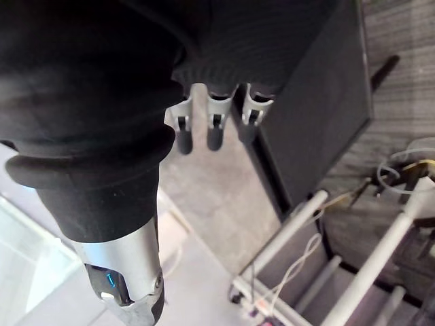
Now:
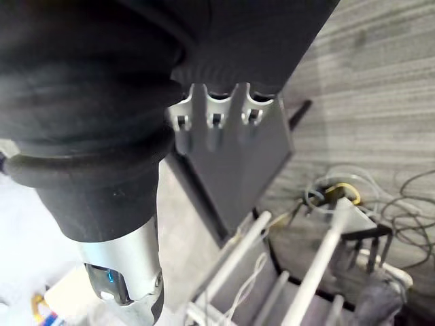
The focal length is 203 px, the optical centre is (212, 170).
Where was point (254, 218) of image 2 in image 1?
[308, 197]
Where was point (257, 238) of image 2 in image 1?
[309, 219]
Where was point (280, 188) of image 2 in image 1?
[344, 165]
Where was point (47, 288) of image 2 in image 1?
hidden
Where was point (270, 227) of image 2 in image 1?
[326, 208]
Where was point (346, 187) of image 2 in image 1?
[431, 164]
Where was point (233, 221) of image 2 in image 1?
[298, 194]
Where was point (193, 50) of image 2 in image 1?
on the gripper
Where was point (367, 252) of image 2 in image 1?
out of view
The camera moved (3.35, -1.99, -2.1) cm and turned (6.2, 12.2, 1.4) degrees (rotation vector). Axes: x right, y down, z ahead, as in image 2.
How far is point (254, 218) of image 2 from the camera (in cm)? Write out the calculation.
Match in image 1: (308, 197)
Lens distortion: small
With the camera's turn undone = (308, 197) rotated by (-6.2, -12.2, -1.4) degrees = (261, 215)
Disparity in x = 261 − 254 = 7 px, too small to triangulate
Estimated depth ≈ 125.0 cm
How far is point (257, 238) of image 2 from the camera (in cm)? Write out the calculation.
Match in image 1: (309, 219)
Lens distortion: small
With the camera's turn undone = (309, 219) rotated by (-6.2, -12.2, -1.4) degrees = (264, 237)
Disparity in x = 264 − 257 = 7 px, too small to triangulate
Estimated depth ≈ 131.6 cm
